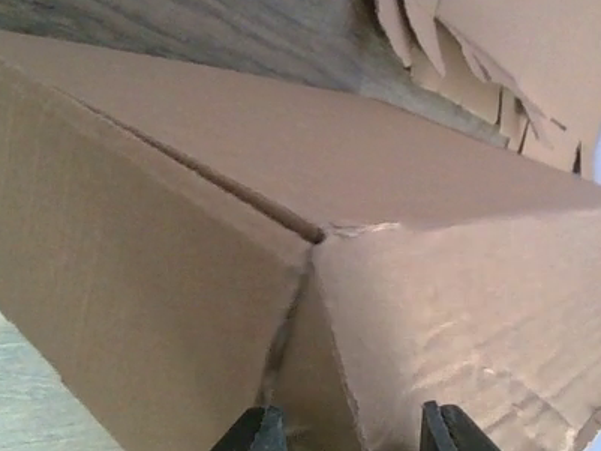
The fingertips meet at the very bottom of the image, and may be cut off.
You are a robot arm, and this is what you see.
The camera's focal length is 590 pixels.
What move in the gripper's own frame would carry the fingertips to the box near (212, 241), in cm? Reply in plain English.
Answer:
In gripper coordinates, the offset from the fingertips to the box near (212, 241) is 2.5 cm left, 2.4 cm up and 2.4 cm forward.
